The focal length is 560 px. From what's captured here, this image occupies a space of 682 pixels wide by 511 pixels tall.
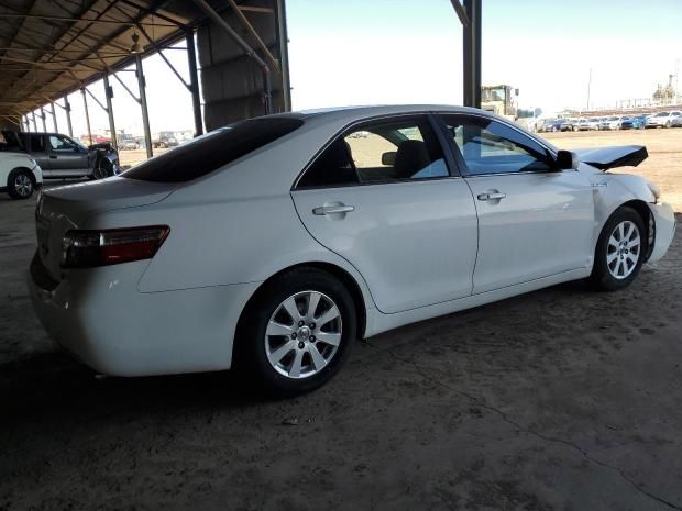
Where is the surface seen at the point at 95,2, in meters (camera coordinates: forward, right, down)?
(16.25, -7.10, -7.31)

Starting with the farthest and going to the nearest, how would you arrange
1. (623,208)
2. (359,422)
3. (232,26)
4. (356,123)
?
(232,26)
(623,208)
(356,123)
(359,422)

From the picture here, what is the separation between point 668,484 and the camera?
212cm

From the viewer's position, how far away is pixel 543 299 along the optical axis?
4.36 meters

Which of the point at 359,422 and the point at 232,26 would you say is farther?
the point at 232,26

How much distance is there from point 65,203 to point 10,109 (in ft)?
199

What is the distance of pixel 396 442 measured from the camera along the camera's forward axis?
8.11 feet

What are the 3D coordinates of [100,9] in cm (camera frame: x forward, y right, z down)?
(1769, -756, -775)

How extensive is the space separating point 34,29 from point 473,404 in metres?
23.8

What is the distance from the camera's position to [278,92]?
14.4 m

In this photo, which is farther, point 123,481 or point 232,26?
point 232,26

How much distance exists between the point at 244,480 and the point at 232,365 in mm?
642

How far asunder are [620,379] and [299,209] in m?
1.92

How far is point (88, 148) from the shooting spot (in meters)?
18.0

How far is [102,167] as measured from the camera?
1723 cm

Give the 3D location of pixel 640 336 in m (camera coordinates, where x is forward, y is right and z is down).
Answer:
(3.54, 1.90, 0.51)

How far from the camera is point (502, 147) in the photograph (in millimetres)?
3780

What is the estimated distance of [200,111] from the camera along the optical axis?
19.0 metres

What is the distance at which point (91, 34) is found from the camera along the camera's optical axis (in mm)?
21123

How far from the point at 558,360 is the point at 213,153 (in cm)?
227

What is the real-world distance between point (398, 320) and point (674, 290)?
2.58m

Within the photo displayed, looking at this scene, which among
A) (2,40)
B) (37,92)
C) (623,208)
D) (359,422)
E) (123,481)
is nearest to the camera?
(123,481)

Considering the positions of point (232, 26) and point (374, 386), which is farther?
point (232, 26)
